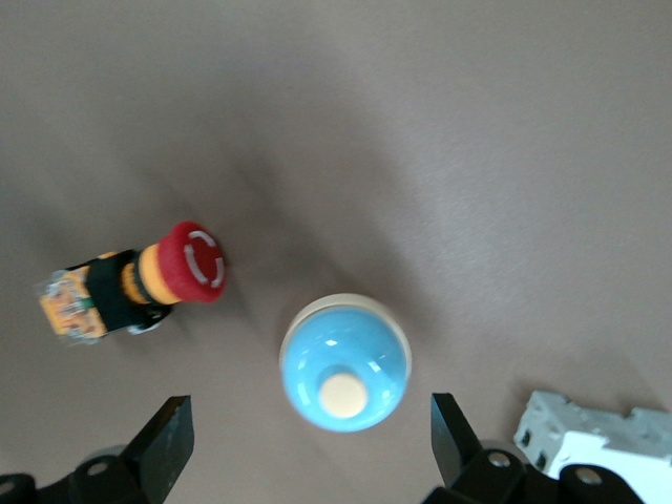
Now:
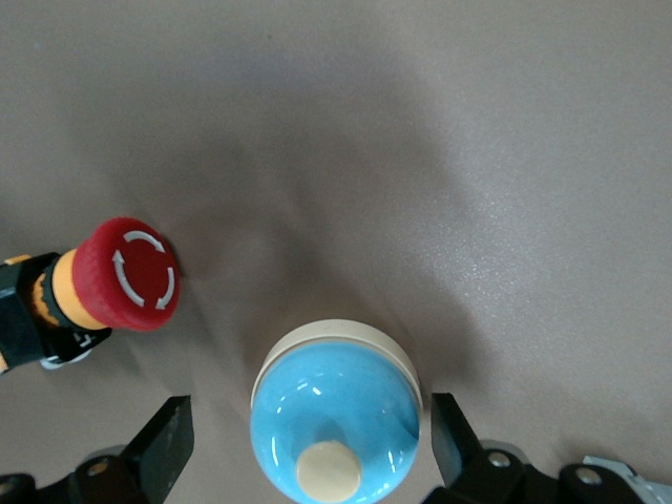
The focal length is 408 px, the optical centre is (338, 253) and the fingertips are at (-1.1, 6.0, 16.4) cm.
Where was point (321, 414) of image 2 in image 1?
[335, 357]
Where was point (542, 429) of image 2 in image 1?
[499, 373]
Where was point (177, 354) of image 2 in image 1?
[222, 324]
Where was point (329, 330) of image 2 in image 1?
[337, 300]
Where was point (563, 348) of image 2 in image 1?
[511, 309]
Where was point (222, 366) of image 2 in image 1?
[256, 333]
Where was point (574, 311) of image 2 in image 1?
[519, 281]
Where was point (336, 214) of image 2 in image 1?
[327, 215]
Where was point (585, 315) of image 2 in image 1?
[527, 283]
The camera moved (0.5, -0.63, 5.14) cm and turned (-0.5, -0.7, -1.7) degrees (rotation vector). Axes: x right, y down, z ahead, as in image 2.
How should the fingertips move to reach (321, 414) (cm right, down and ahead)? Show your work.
In image 1: (335, 357)
Lens distortion: small
With the camera's turn undone = (335, 357) rotated by (0.5, 0.7, 1.7) degrees = (337, 353)
Disparity in y = 353 - 414 = -61 px
Pixels from centre = 353 - 253 = 100 px
Depth = (focal length × move down - pixels from centre × move ahead) / disparity = (408 × (-0.63) - 100 × 5.14) / (-61) = (-257.04 - 514) / (-61) = -771.04 / (-61) = 12.6 cm
Right of the camera = (x - centre x) × depth / focal length = (321 - 338) × 12.6 / 408 = -0.5 cm
Down from the camera = (y - centre y) × depth / focal length = (414 - 253) × 12.6 / 408 = 5.0 cm
From the fingertips = (right, down, depth) - fingertips = (-0.5, 5.0, 12.6) - (-1.1, 6.0, 16.4) = (0.6, -1.0, -3.8) cm
Between the fingers? maybe
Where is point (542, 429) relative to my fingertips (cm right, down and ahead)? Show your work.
In image 1: (499, 373)
Lens distortion: small
With the camera's turn undone = (499, 373) rotated by (0.5, 0.7, 1.7) degrees = (501, 375)
Disparity in y = 375 - 429 = -54 px
Pixels from centre = 375 - 253 = 122 px
Depth = (focal length × move down - pixels from centre × move ahead) / disparity = (408 × (-0.63) - 122 × 5.14) / (-54) = (-257.04 - 627.08) / (-54) = -884.12 / (-54) = 16.4 cm
Right of the camera ≈ 8.3 cm
Down from the camera ≈ 7.2 cm
From the fingertips = (right, down, depth) - fingertips = (8.3, 7.2, 16.4) - (-1.1, 6.0, 16.4) = (9.4, 1.2, 0.0) cm
Between the fingers? no
